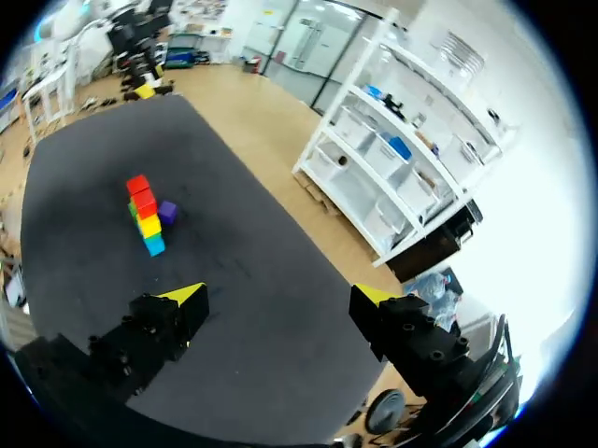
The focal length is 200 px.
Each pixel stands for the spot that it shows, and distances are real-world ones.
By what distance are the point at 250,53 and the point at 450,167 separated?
3838mm

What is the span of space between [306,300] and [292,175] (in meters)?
1.461

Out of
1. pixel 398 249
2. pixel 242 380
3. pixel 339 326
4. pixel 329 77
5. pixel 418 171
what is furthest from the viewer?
pixel 329 77

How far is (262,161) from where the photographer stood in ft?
5.492

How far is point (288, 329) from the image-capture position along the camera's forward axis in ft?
1.074

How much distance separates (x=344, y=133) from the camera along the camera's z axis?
4.304 feet

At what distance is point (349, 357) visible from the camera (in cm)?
33.0

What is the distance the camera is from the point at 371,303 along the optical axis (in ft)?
0.281

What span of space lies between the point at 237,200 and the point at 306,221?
3.497ft

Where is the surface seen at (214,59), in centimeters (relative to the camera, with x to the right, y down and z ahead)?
(-120.1, -264.8, 234.5)

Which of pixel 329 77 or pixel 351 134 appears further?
pixel 329 77

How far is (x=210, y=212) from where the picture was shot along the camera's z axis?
1.319 feet

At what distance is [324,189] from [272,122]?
1.134 meters

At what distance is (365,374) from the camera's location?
0.314 meters

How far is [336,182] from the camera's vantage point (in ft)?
5.455

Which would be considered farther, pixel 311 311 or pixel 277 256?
pixel 277 256

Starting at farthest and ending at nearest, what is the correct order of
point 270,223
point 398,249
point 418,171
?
1. point 398,249
2. point 418,171
3. point 270,223

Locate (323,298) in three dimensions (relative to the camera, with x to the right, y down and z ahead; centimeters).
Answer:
(8.0, 17.3, 39.4)

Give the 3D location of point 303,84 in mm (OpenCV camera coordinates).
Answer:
(282, -2242, 2777)

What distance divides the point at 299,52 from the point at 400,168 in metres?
2.669

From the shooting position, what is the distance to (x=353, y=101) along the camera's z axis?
1.488 m

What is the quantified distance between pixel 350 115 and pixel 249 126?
1123 mm

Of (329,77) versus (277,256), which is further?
(329,77)
